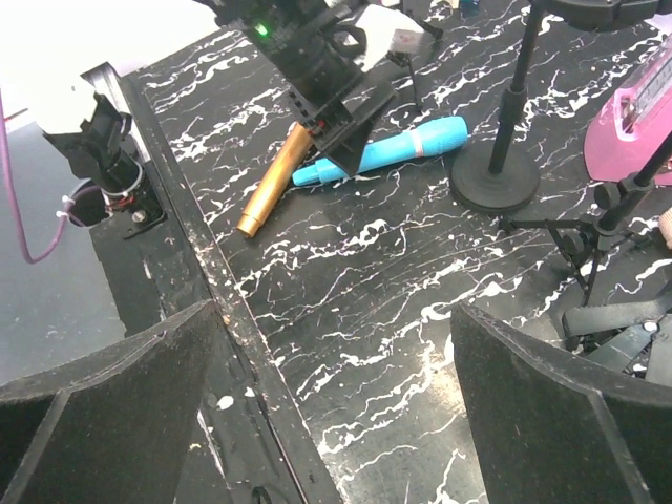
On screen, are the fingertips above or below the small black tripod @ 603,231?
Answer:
below
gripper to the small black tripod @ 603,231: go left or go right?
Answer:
right
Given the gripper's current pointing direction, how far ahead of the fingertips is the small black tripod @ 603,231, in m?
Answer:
0.174 m
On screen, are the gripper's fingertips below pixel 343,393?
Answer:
no
